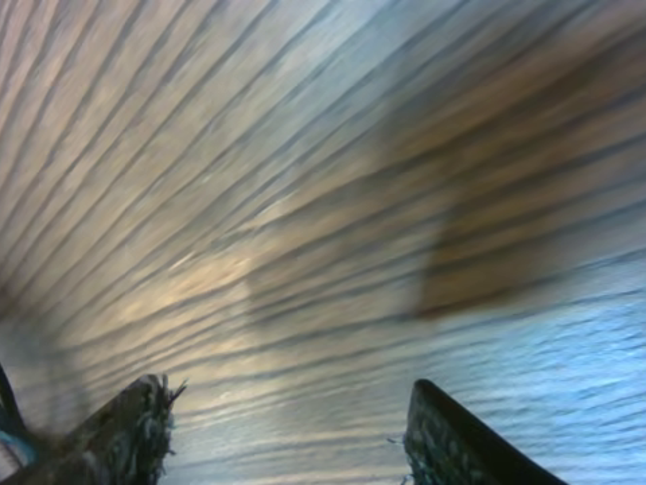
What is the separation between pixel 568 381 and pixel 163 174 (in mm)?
118

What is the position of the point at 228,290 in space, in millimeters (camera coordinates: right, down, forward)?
(-29, 15, 133)

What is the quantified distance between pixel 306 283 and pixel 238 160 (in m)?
0.038

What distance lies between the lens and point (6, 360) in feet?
0.671

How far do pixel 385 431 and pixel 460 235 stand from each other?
67mm

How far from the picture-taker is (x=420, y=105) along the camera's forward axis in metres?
0.093

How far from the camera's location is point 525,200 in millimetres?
93

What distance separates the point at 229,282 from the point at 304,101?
0.059 m

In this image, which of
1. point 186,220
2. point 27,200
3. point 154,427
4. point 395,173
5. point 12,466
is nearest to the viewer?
point 154,427

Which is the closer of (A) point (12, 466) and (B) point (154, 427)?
(B) point (154, 427)

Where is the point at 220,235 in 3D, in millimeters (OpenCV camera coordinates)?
(-30, -2, 125)

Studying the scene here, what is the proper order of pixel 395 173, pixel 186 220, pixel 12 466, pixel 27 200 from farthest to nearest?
pixel 12 466, pixel 27 200, pixel 186 220, pixel 395 173

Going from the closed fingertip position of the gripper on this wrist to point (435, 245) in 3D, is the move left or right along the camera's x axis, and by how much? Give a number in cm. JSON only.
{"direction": "right", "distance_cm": 3.3}

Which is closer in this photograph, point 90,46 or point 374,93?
point 374,93

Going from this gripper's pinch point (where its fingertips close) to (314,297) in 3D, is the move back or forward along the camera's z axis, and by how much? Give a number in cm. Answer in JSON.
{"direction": "forward", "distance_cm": 2.7}

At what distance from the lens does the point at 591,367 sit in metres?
0.102

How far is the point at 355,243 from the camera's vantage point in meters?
0.111

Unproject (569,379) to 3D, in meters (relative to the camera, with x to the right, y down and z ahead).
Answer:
(0.057, 0.032, 0.105)

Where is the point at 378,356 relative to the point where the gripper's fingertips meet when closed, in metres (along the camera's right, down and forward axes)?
(0.022, -0.003, 0.027)

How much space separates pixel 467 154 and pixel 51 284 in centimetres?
15.9

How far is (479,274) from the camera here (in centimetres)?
10.3

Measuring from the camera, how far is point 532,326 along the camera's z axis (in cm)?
10.3

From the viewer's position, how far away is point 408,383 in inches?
4.81

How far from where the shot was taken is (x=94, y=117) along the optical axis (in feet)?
0.411

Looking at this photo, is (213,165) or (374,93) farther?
(213,165)

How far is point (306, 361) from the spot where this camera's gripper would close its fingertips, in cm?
3.8

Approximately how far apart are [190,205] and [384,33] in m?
0.070
